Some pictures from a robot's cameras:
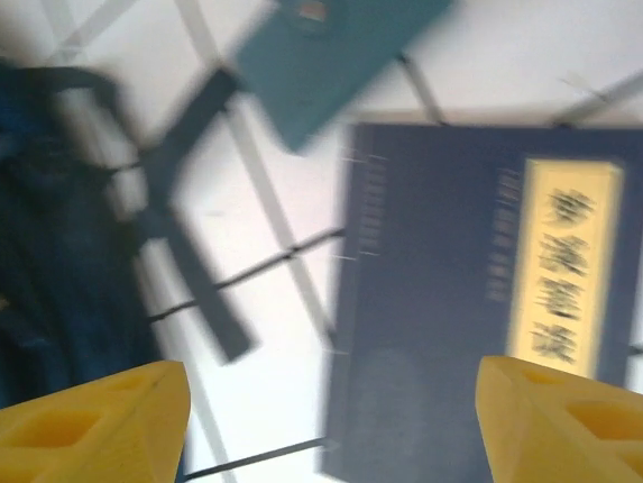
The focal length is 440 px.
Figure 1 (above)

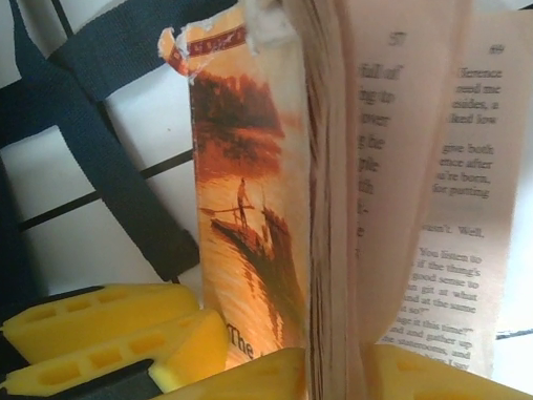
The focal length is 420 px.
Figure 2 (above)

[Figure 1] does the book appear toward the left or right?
right
